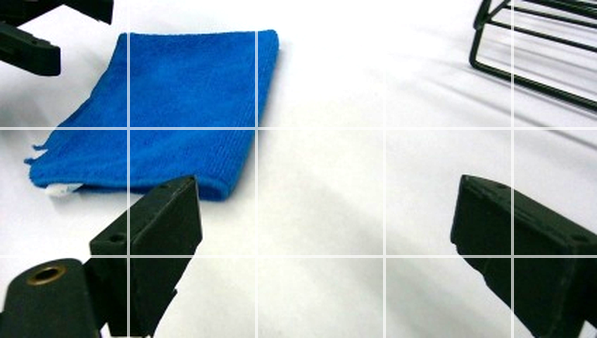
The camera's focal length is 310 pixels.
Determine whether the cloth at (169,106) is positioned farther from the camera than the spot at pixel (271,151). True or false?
true
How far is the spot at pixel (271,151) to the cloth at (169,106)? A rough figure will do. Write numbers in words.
nine centimetres
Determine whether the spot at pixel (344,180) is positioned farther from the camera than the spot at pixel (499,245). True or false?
true
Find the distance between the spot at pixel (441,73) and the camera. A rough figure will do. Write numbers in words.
twenty-one centimetres
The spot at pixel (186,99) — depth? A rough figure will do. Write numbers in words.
twenty-three centimetres
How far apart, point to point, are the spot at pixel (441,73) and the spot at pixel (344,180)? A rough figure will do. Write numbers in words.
eleven centimetres
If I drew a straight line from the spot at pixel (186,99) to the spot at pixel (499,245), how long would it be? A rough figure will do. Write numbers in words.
twenty-two centimetres
